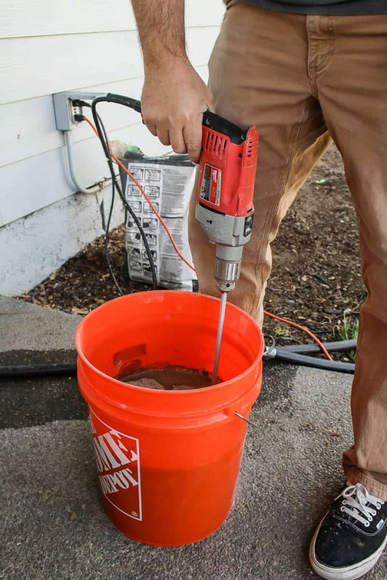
point (x=335, y=391) depth estimate	158 centimeters.
nearest to cam (the power drill seen at (x=222, y=188)|the bag of mortar mix)	The power drill.
the orange bucket seen at (x=168, y=426) camera depth	111 centimeters.
nearer the camera, the metal mixing shaft or point (x=28, y=68)	The metal mixing shaft.
distance the orange bucket seen at (x=168, y=426) to the power drill seen at (x=222, y=188)	40 centimeters.
camera range to point (x=304, y=464)	141 centimeters.
range to point (x=42, y=497)	132 centimeters.
the metal mixing shaft seen at (x=219, y=337) to the bag of mortar mix seen at (x=170, y=207) straight line	70 centimeters.
